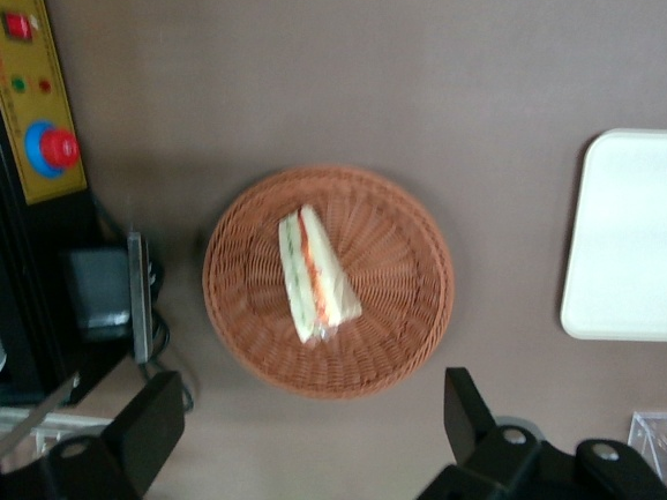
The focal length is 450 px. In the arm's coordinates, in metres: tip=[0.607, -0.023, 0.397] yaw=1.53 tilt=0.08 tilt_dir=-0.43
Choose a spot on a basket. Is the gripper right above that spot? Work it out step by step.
Basket: at (392, 258)
Going straight down, the gripper lands at: (369, 199)
Gap right in the image: about 0.028 m
Gap up in the image: about -0.076 m
Image right, in the arm's axes = (cos(yaw), sin(yaw)) = (cos(1.53), sin(1.53)) = (0.041, 0.999)
Image up, in the arm's axes = (-sin(yaw), cos(yaw)) = (-0.999, 0.041)
Move = gap right * image right + gap up * image up = 0.028 * (0.041, 0.999) + (-0.076) * (-0.999, 0.041) = (0.077, 0.025) m
Target = tip + move = (0.607, -0.023) + (0.077, 0.025) = (0.684, 0.002) m
Distance to move = sqrt(0.077^2 + 0.025^2) = 0.081 m
Lined up (within 0.02 m)? 0.081 >= 0.02, so no
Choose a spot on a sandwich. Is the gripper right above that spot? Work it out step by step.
Sandwich: at (314, 275)
Going straight down, the gripper lands at: (369, 199)
Gap right in the image: about -0.057 m
Gap up in the image: about -0.070 m
Image right, in the arm's axes = (cos(yaw), sin(yaw)) = (cos(1.53), sin(1.53)) = (0.041, 0.999)
Image up, in the arm's axes = (-sin(yaw), cos(yaw)) = (-0.999, 0.041)
Move = gap right * image right + gap up * image up = -0.057 * (0.041, 0.999) + (-0.070) * (-0.999, 0.041) = (0.068, -0.060) m
Target = tip + move = (0.607, -0.023) + (0.068, -0.060) = (0.675, -0.083) m
Distance to move = sqrt(0.068^2 + (-0.060)^2) = 0.091 m
Lined up (within 0.02 m)? 0.091 >= 0.02, so no
